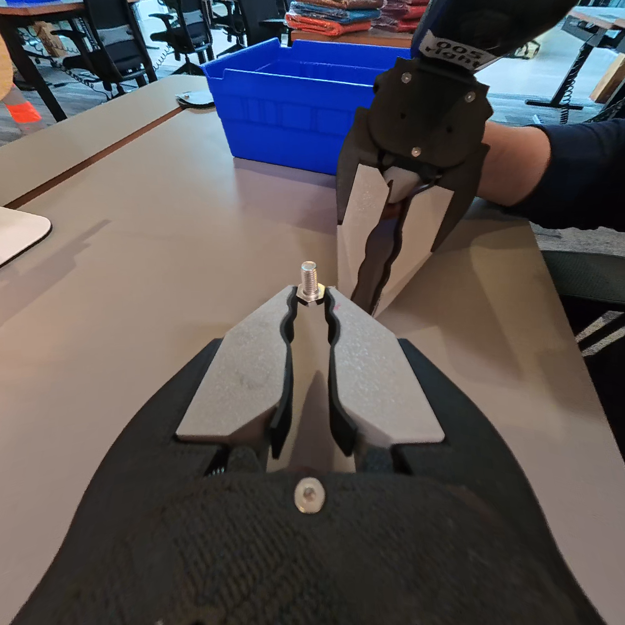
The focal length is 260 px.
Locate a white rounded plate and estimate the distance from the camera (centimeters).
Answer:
[17,233], 27.4 centimeters

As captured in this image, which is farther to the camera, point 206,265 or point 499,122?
point 499,122

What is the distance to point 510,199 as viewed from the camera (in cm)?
28.3

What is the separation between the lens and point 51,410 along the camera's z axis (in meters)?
0.171

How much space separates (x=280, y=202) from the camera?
0.323 metres

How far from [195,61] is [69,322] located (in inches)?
190.36

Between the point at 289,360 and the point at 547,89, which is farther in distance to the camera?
the point at 547,89

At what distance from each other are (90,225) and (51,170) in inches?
6.81

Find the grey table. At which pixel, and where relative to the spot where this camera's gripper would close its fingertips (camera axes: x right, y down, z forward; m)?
[169,270], offset (-0.136, -0.025, 0.097)

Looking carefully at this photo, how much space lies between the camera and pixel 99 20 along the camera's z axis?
1.901 meters

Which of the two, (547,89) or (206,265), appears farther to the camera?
(547,89)

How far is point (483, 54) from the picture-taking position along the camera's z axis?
129 mm

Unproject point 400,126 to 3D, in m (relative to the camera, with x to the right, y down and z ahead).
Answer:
(0.055, -0.116, 0.164)

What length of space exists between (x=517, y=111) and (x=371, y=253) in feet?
12.772

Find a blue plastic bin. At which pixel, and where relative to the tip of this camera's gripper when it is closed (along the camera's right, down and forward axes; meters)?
(291,111), offset (-0.025, -0.225, 0.160)

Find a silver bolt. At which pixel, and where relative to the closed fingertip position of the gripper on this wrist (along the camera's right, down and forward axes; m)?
[309, 278], offset (-0.001, -0.002, -0.030)

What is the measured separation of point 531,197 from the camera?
0.274 metres

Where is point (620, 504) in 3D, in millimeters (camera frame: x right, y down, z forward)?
(169, 105, 144)

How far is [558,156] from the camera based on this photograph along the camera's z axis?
251 millimetres

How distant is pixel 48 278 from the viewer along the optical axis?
24.2 centimetres

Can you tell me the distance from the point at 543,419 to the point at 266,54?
0.575 m
